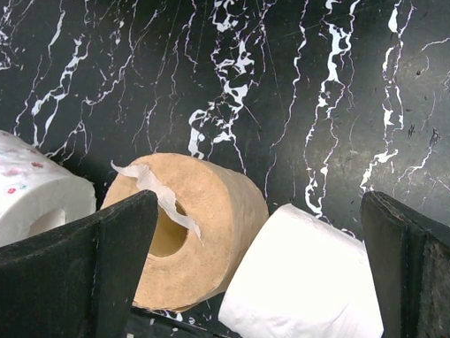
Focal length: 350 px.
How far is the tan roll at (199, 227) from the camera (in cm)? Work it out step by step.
Real size ≈ 9.7 cm
Edge pixels: (199, 160), (201, 301)
Apparent size = √((201 − 199)² + (301 − 160)²) = 141 px
Distance = focal length × real size / apparent size = 350 × 9.7 / 141 = 24.1 cm
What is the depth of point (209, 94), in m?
0.376
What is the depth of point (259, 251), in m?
0.237
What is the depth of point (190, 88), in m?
0.382
